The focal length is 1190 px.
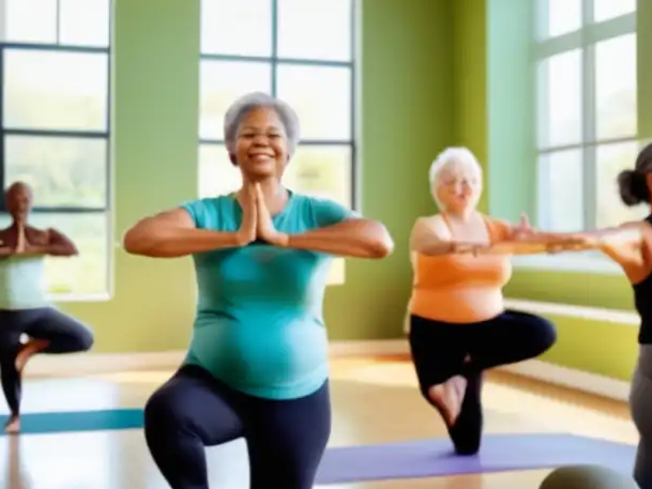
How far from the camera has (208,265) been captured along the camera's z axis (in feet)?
9.88

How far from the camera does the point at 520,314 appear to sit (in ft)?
15.1

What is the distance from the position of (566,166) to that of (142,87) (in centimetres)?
312

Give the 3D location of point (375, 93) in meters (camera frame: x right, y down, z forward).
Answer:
(0.39, -1.19, 9.34)

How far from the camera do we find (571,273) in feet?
25.7

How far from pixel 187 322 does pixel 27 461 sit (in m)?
4.07

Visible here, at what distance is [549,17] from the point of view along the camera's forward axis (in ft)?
28.9

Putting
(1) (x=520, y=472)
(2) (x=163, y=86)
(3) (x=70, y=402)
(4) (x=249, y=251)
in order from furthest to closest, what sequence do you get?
(2) (x=163, y=86) → (3) (x=70, y=402) → (1) (x=520, y=472) → (4) (x=249, y=251)

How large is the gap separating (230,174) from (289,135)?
6.05 metres

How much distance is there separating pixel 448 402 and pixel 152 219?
2.08 metres

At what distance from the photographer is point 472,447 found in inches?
187

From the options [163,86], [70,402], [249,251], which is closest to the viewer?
[249,251]

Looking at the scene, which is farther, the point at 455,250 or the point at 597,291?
the point at 597,291

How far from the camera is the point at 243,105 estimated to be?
122 inches

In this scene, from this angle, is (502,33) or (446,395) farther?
(502,33)

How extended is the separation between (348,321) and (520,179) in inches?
68.1

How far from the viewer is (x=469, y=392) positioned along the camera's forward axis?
15.5 feet

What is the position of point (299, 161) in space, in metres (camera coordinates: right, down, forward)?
(-0.21, -0.65, 9.31)

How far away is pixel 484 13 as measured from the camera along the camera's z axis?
353 inches

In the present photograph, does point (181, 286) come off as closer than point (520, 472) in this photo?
No

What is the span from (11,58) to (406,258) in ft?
11.0

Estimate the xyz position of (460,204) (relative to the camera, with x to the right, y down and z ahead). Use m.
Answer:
(0.52, -0.15, 4.60)

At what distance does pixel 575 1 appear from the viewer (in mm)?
8395
